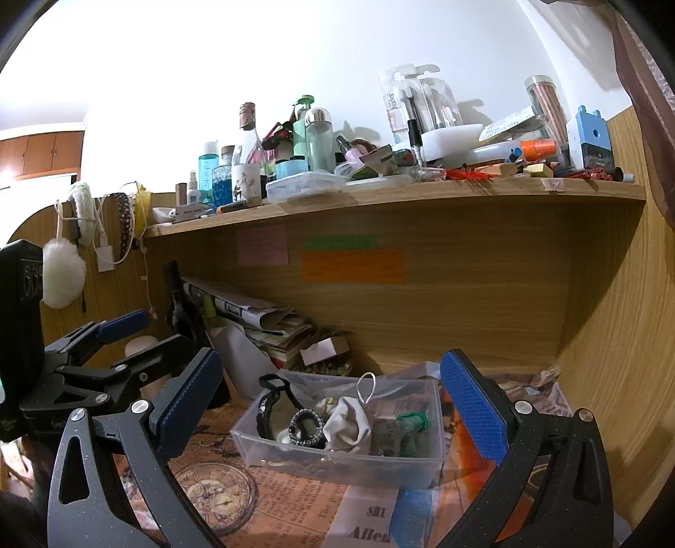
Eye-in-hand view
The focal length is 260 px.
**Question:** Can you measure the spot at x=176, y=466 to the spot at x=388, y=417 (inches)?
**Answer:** 13.8 inches

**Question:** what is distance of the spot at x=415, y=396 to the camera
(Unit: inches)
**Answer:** 15.3 inches

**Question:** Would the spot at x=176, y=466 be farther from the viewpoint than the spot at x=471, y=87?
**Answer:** No

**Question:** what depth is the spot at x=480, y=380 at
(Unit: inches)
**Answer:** 3.0 inches

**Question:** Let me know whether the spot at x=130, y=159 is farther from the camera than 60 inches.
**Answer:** No

